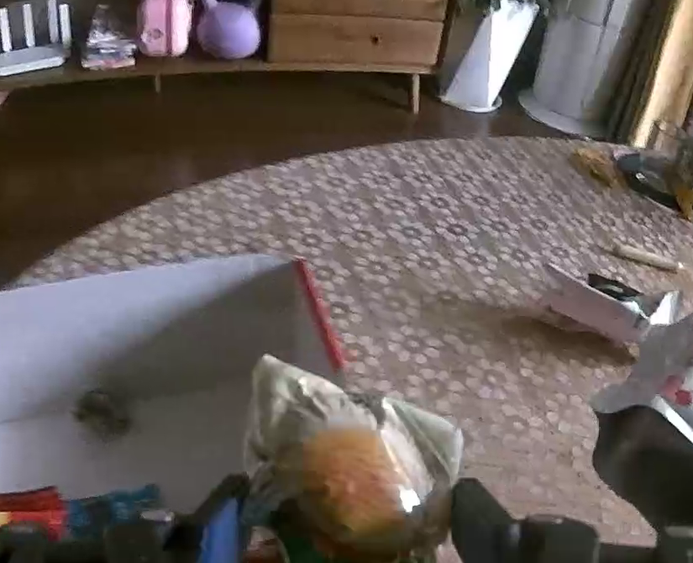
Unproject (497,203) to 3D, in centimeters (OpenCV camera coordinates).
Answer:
(16.0, -8.4, 65.1)

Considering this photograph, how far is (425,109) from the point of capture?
1.89m

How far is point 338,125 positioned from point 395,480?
1.69 meters

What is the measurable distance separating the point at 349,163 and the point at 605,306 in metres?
0.32

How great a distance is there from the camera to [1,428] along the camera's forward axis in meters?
0.37

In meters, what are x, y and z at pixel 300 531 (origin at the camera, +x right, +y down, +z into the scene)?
(-0.010, 0.055, 0.131)

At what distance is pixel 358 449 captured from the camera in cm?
13.5

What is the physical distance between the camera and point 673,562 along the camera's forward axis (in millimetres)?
79

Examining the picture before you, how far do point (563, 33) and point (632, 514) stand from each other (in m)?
1.78

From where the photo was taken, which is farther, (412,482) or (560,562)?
(412,482)

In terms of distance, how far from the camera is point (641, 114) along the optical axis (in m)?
1.75

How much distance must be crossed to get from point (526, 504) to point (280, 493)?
0.30 meters

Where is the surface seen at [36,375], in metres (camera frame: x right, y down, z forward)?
(-0.198, 0.056, 0.362)

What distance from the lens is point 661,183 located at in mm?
733

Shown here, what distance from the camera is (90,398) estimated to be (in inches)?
14.33

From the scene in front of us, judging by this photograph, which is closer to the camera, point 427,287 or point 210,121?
point 427,287

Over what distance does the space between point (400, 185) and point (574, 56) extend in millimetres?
1462

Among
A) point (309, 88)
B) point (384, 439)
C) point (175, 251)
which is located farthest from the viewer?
point (309, 88)

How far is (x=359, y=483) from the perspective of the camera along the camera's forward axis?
0.13m

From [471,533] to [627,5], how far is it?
1948 millimetres

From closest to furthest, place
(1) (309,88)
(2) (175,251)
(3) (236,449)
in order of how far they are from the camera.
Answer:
(3) (236,449), (2) (175,251), (1) (309,88)

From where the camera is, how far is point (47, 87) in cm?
177.1

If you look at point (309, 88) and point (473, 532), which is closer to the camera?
point (473, 532)
